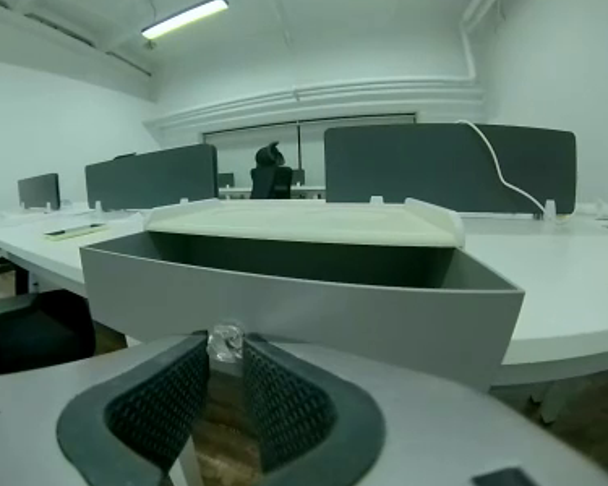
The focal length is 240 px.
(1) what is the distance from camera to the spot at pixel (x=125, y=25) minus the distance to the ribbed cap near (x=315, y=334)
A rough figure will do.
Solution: can't see any ribbed cap
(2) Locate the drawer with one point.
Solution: (x=349, y=297)
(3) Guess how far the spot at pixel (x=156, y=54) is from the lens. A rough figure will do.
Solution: around 3.0 metres
